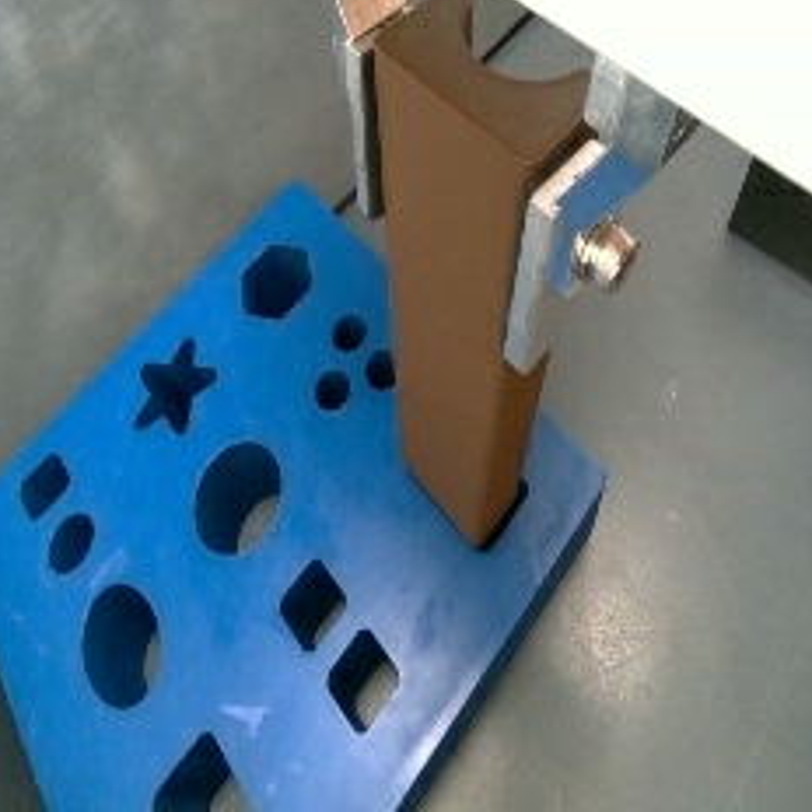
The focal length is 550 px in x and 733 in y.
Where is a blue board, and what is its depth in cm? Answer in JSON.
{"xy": [148, 656], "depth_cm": 28.2}
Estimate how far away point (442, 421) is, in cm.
19.4
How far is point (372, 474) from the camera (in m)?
0.253
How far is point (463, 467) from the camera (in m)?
0.199
